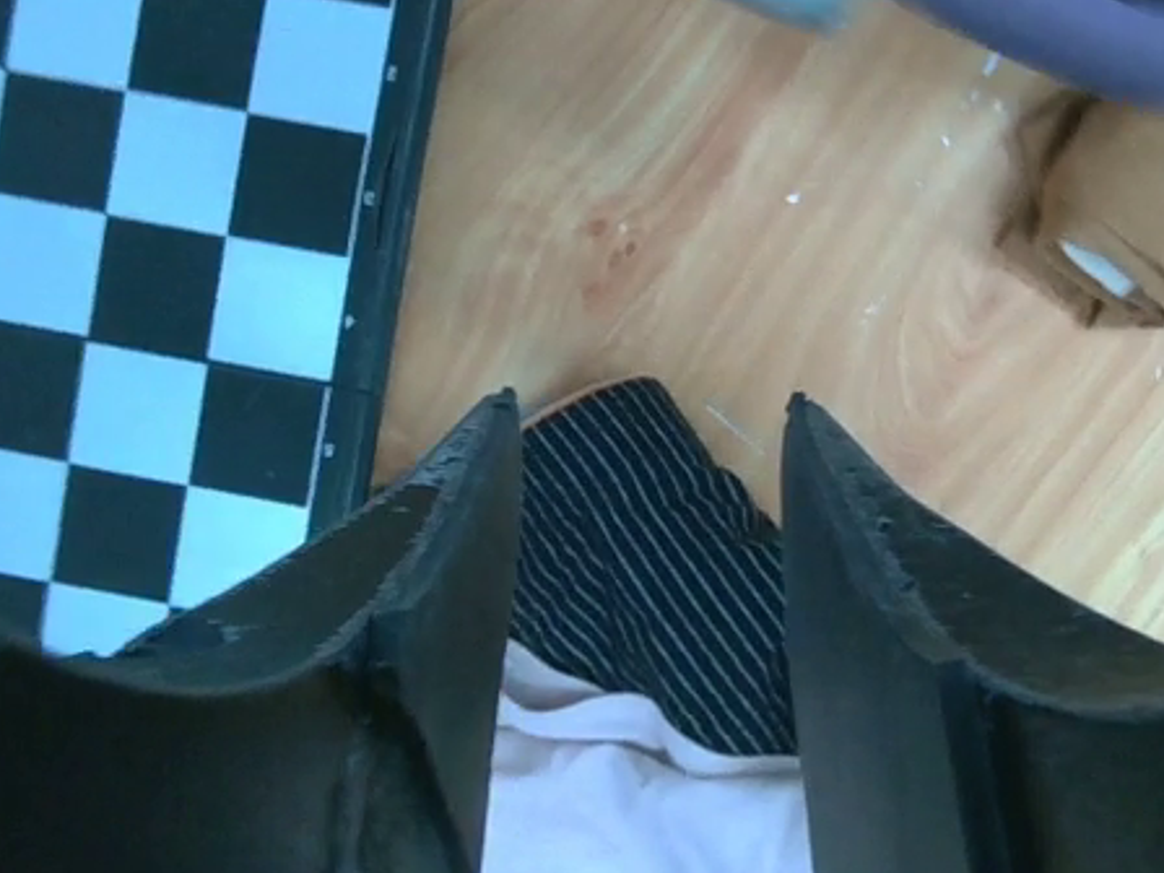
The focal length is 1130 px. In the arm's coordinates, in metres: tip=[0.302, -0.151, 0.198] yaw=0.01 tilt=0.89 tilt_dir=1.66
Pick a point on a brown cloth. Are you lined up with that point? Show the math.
Brown cloth: pixel (1144, 193)
Spot straight below the gripper: (714, 343)
Offset right in the image ≈ 0.112 m
Offset up in the image ≈ 0.043 m
Image right, in the arm's axes = (cos(yaw), sin(yaw)) = (cos(0.01), sin(0.01)) = (1.000, 0.010)
Image up, in the arm's axes = (-sin(yaw), cos(yaw)) = (-0.010, 1.000)
Move = offset right × image right + offset up × image up = 0.112 × (1.000, 0.010) + 0.043 × (-0.010, 1.000) = (0.112, 0.044) m
New position = tip + move = (0.302, -0.151) + (0.112, 0.044) = (0.414, -0.107) m
Distance to move = √(0.112² + 0.044²) = 0.120 m
Lined up (within 0.02 m)? 0.120 ≥ 0.02, so no
